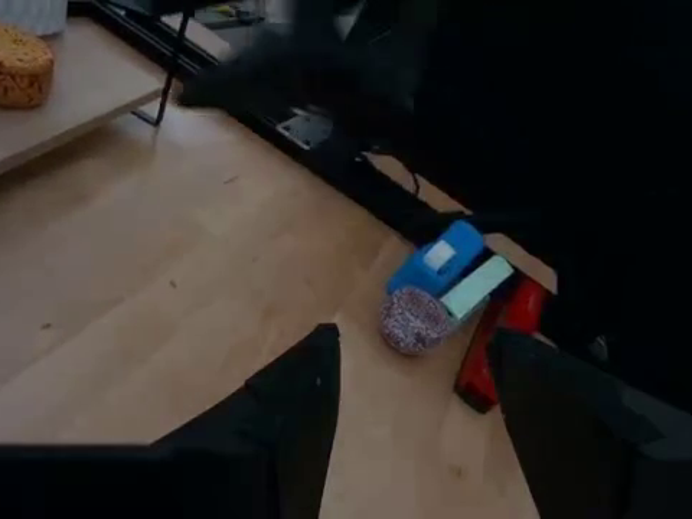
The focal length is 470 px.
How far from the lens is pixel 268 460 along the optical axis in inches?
2.17

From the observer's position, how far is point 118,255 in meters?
0.370

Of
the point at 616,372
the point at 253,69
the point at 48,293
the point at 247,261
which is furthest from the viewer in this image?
the point at 616,372

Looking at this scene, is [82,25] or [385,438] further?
[82,25]

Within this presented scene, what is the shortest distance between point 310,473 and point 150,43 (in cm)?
65.4

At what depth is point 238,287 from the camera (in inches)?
15.83

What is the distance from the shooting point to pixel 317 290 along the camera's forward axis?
445mm

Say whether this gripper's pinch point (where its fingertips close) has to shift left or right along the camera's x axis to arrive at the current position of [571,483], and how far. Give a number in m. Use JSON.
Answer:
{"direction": "right", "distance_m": 0.019}

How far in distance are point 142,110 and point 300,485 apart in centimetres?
53.4

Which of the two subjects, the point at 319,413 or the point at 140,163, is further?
the point at 140,163

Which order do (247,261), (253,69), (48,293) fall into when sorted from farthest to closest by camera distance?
(247,261) > (48,293) > (253,69)

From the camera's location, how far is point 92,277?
1.134 feet

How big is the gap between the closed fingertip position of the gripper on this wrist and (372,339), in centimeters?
32.7

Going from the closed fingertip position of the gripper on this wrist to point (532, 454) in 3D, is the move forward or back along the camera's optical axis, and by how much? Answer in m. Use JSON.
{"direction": "back", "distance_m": 0.025}

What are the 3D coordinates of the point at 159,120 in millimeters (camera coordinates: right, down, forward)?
(-201, -151, 516)

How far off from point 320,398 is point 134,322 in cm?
29.4

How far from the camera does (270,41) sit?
9.28 inches

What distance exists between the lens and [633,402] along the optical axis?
0.066 metres

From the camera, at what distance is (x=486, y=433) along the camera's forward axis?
0.412 meters

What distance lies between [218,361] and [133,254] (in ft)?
0.372

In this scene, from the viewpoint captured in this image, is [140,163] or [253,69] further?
[140,163]

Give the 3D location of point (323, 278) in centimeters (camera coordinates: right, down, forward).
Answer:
(-2.1, 1.9, 46.0)

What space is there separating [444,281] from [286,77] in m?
0.286

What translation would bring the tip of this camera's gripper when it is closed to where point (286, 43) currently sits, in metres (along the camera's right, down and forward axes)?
(-0.045, -0.125, 0.121)

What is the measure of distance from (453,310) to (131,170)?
33.5 cm

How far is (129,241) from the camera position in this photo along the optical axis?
385 millimetres

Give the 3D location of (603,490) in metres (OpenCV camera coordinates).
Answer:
(0.036, 0.032, 0.062)
